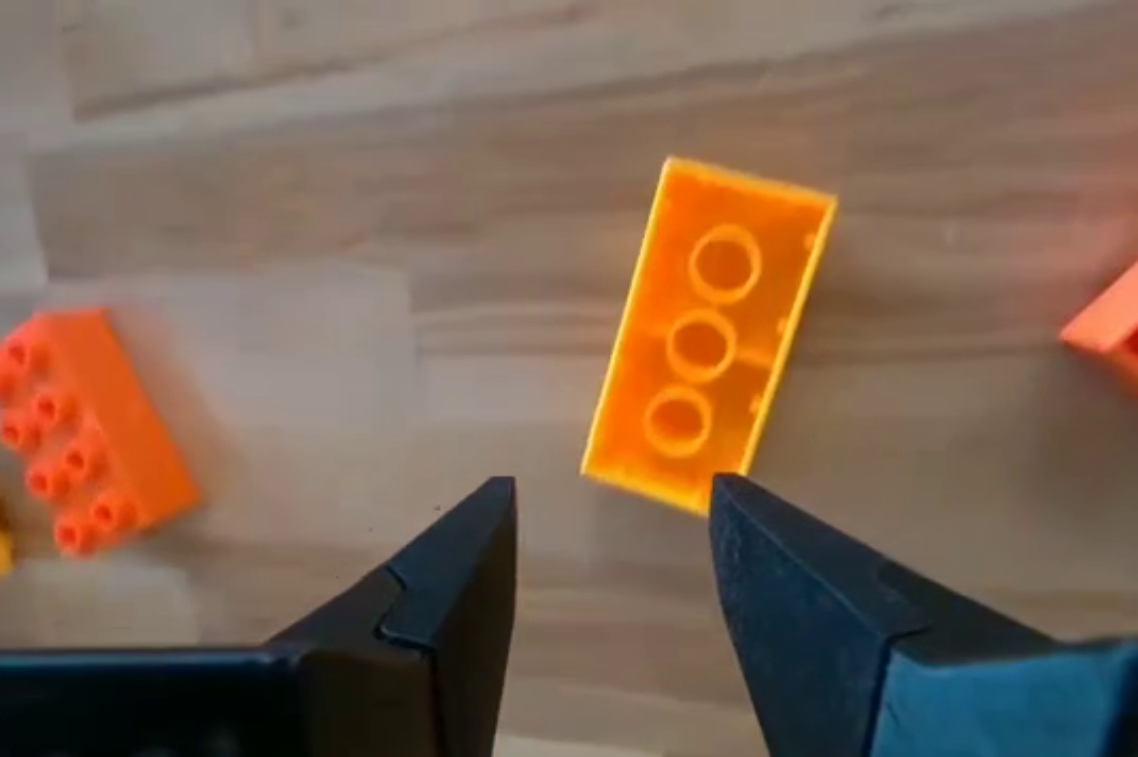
Could you tell me how long the orange block at <81, 426> is in the real world? Reply in plain English. -> Estimated 2.5 in.
What's the physical length of the amber block at <707, 337>? Reply in plain English. -> close to 2.6 in
Before I do anything, I need to know how wide the amber block at <707, 337> is. Reply in plain English. -> 1.3 in
Along the viewing direction, how far away is the orange block at <81, 426>? Reply in plain English. -> It's 7.3 in away.
